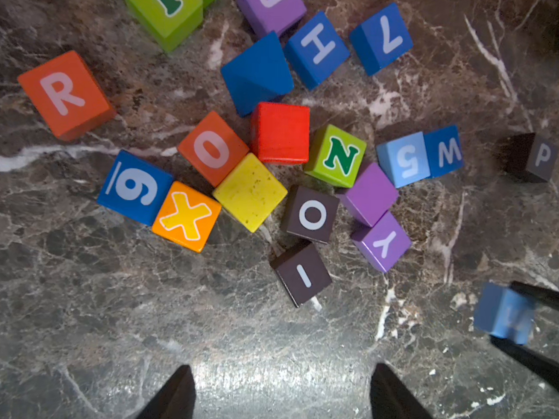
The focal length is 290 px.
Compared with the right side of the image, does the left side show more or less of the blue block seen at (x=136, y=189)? More
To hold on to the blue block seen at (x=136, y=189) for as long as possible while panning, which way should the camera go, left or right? Left
